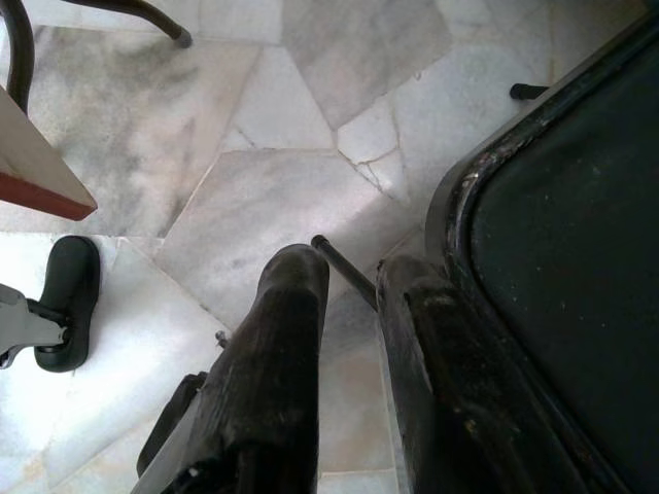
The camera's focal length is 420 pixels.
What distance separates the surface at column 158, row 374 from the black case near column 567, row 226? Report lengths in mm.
Around 582 millimetres
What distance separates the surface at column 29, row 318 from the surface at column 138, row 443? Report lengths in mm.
Around 241 millimetres
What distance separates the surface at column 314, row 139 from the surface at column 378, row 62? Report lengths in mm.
Around 161 millimetres
